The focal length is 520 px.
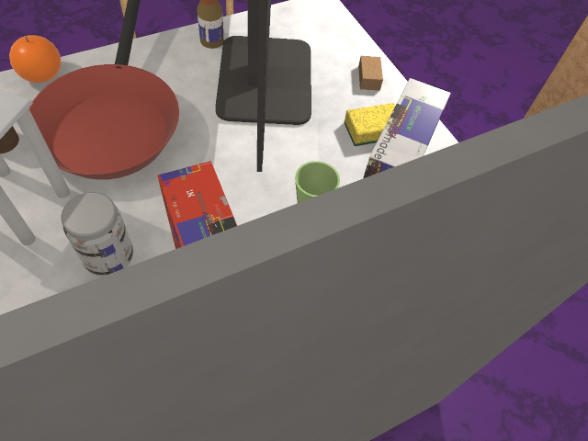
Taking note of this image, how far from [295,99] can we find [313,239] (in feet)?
2.480

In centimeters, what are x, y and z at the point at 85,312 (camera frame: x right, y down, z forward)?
(-7.8, 3.4, 19.5)

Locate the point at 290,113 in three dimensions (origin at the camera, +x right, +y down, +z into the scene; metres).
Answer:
(-0.006, -0.188, 0.922)

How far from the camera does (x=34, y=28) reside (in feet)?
6.870

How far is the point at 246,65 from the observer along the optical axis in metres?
0.980

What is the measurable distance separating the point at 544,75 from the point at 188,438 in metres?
2.207

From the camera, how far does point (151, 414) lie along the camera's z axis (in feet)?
1.005

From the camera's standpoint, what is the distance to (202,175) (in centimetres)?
59.3

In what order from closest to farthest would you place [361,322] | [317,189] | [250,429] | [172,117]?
[361,322]
[250,429]
[317,189]
[172,117]

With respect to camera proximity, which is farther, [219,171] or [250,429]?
[219,171]

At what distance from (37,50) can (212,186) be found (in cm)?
51.2

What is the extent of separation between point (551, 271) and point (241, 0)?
6.763 ft

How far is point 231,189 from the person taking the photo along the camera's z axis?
0.838 m

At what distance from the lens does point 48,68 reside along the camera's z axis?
0.895 metres

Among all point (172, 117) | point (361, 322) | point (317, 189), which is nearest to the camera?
point (361, 322)

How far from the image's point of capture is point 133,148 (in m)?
0.864

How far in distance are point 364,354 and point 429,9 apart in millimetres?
2230

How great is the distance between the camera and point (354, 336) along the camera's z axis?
383 mm

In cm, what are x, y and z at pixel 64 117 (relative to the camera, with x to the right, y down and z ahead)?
(-38.9, -17.6, 89.0)

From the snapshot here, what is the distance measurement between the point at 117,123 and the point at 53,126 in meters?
0.103

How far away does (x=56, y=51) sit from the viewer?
908 mm

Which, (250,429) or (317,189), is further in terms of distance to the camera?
(317,189)
